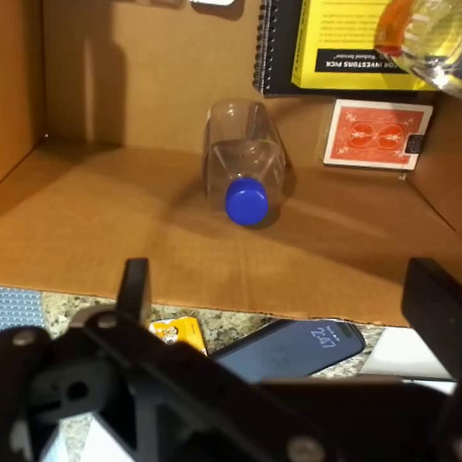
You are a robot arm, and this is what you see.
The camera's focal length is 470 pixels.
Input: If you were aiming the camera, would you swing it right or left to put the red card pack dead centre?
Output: Right.
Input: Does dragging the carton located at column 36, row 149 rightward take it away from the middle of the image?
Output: No.
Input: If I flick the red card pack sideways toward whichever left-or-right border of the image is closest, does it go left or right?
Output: Right.
